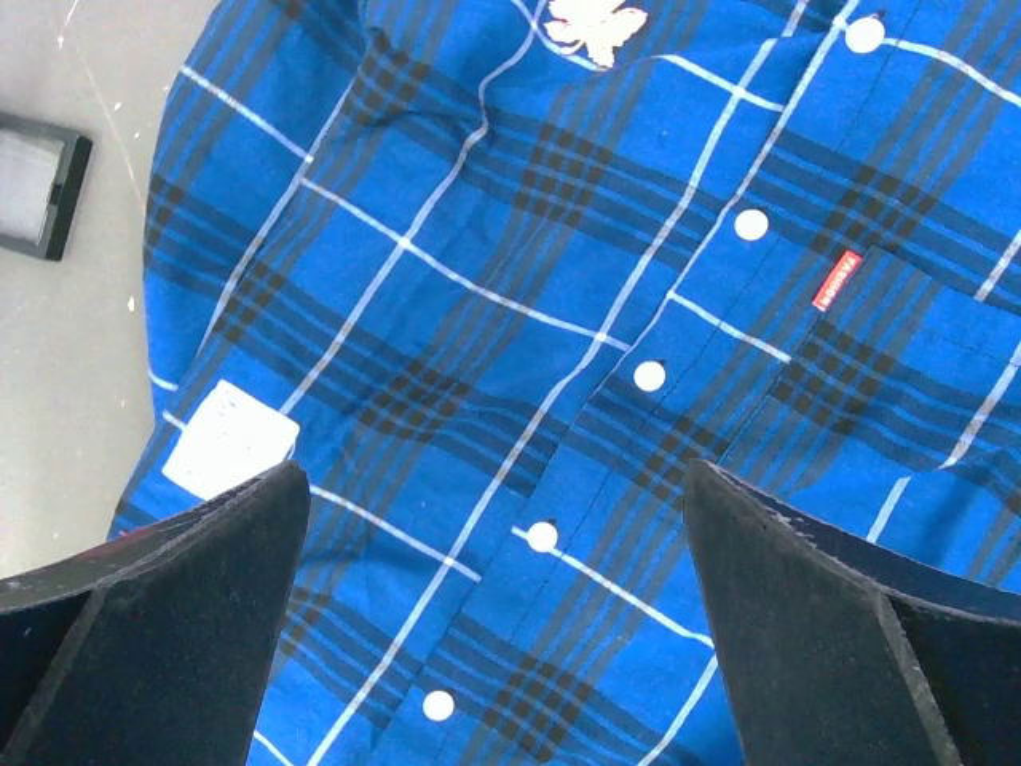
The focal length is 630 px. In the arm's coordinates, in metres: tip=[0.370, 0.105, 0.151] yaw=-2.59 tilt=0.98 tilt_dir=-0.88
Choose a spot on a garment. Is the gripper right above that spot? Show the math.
Garment: at (527, 275)
Going straight down, the gripper lands at: (557, 460)
Gap right in the picture ≈ -0.013 m
Gap up in the picture ≈ 0.082 m
Picture right, in the arm's axes = (cos(yaw), sin(yaw)) = (cos(-2.59), sin(-2.59)) = (-0.852, -0.524)
Picture up, in the arm's axes = (-sin(yaw), cos(yaw)) = (0.524, -0.852)
Move = gap right · picture right + gap up · picture up = -0.013 · (-0.852, -0.524) + 0.082 · (0.524, -0.852) = (0.054, -0.063) m
New position = tip + move = (0.370, 0.105) + (0.054, -0.063) = (0.424, 0.042) m
Distance to move = √(0.054² + (-0.063)²) = 0.083 m
Lined up (within 0.02 m)? 0.083 ≥ 0.02, so no
